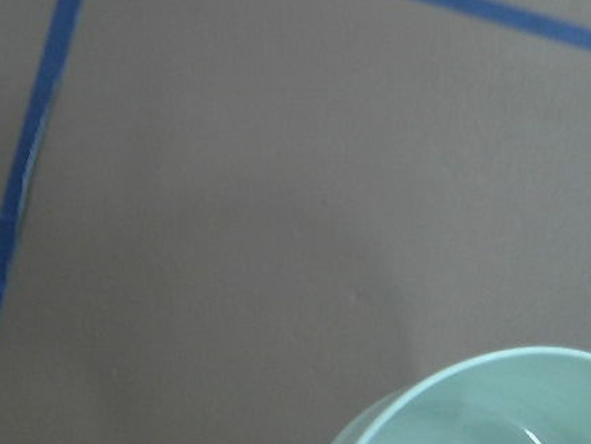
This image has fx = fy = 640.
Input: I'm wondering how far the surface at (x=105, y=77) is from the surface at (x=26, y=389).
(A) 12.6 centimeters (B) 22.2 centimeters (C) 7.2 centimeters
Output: (A) 12.6 centimeters
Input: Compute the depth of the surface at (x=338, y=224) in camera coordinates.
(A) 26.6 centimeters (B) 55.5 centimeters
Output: (A) 26.6 centimeters
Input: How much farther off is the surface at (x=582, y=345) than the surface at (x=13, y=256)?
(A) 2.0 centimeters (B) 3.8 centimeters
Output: (B) 3.8 centimeters
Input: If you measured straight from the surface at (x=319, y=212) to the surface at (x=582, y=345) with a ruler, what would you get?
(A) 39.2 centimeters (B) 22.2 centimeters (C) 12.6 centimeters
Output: (C) 12.6 centimeters
